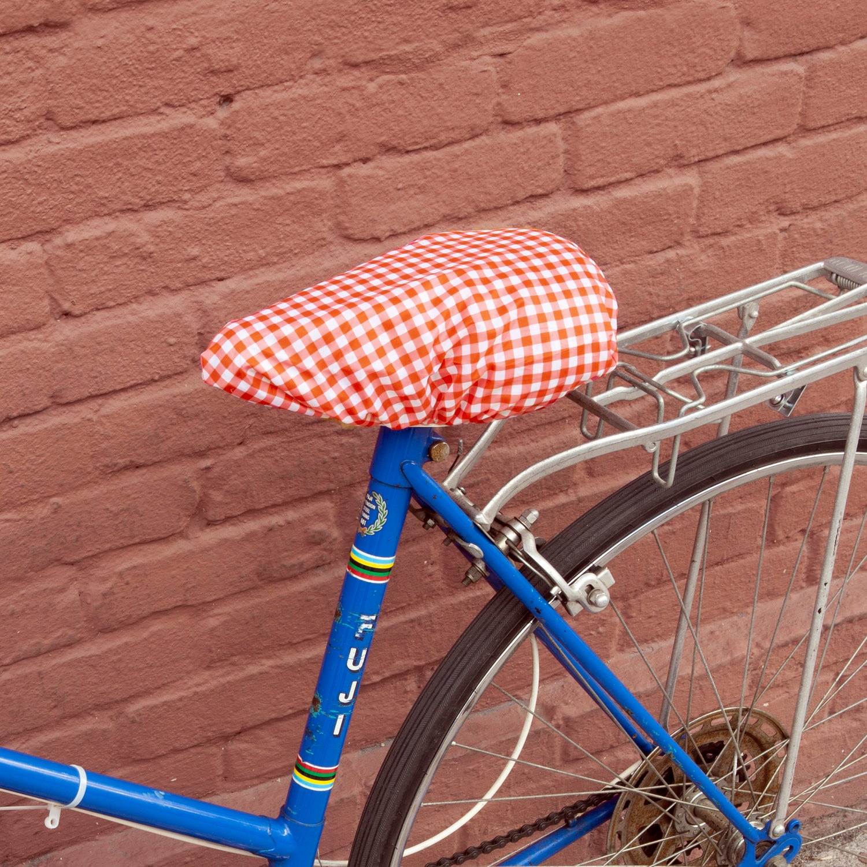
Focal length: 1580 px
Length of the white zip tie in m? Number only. 0.045
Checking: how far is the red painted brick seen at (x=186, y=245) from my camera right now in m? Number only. 1.198
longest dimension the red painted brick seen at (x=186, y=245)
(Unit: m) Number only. 0.212
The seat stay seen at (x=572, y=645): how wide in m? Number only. 0.016
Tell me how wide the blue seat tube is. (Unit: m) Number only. 0.028
